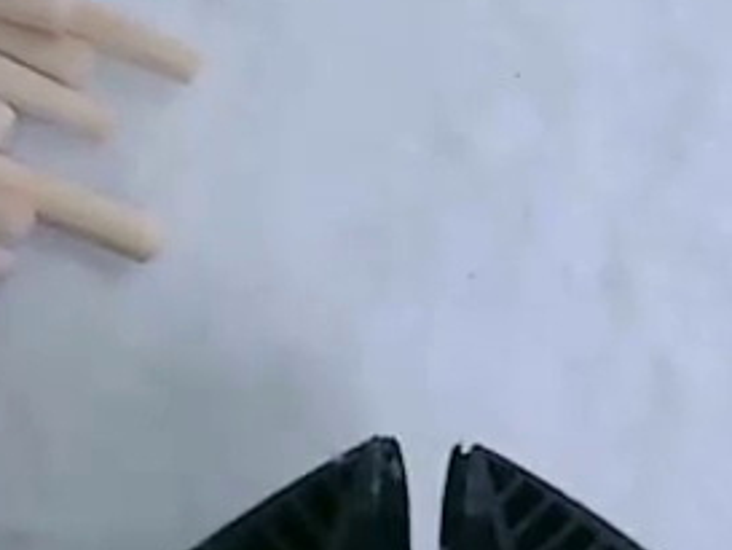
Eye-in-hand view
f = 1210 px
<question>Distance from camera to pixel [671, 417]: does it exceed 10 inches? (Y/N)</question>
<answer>N</answer>
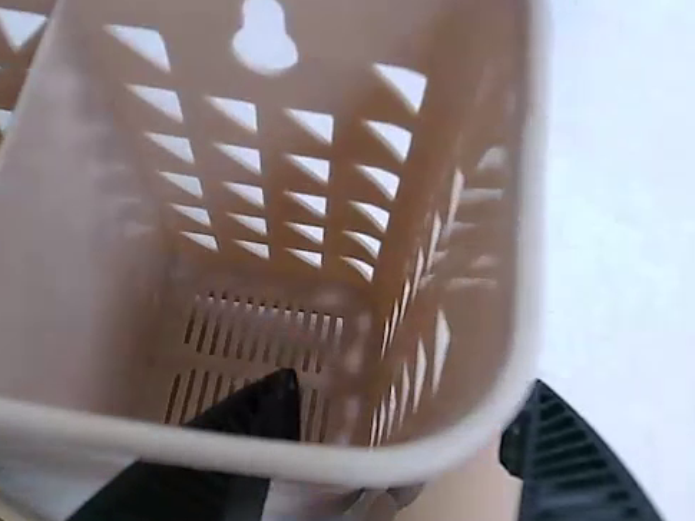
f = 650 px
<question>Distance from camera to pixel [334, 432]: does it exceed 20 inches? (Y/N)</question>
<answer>N</answer>
